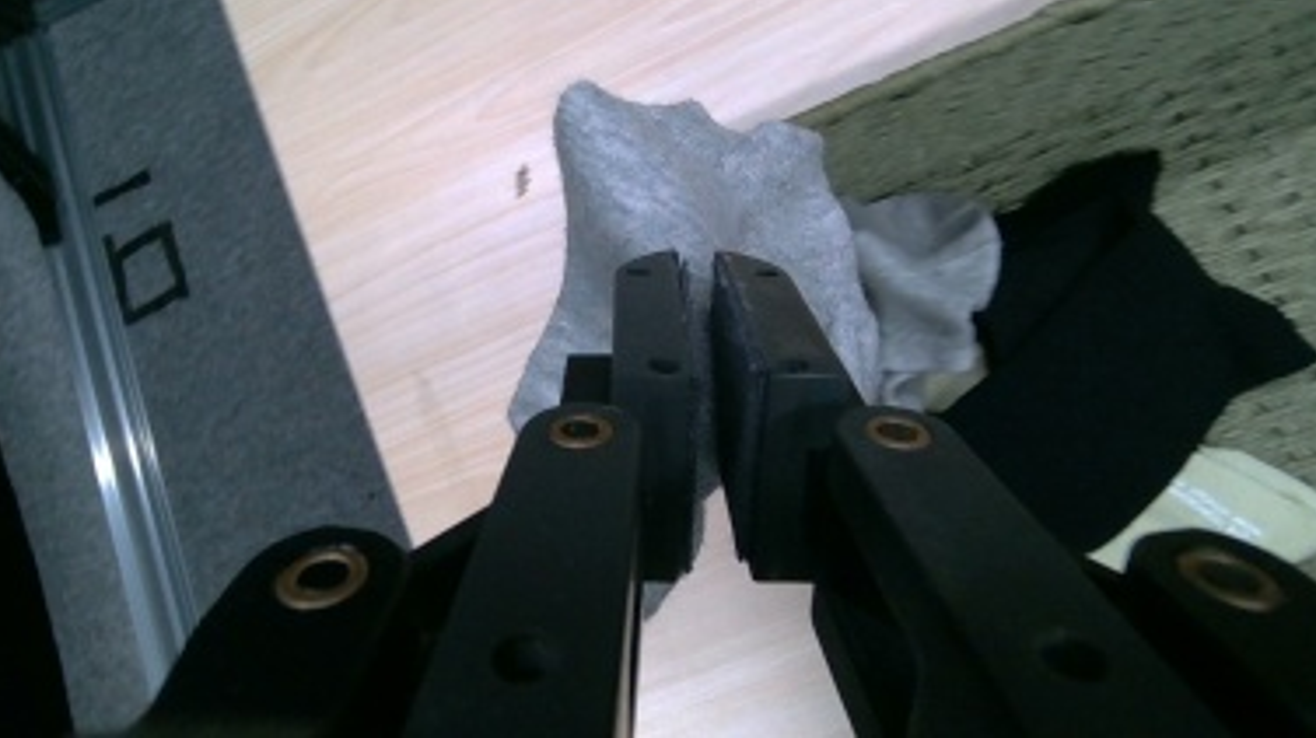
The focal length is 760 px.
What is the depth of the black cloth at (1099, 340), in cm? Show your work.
Real size ≈ 10.7 cm
Edge pixels: (1001, 230), (1191, 445)
Size in pixels = √((1191 − 1001)² + (445 − 230)²) = 287 px
Distance = focal length × real size / size in pixels = 760 × 10.7 / 287 = 28.3 cm
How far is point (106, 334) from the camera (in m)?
1.115
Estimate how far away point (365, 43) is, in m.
0.384
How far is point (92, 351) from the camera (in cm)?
111.4
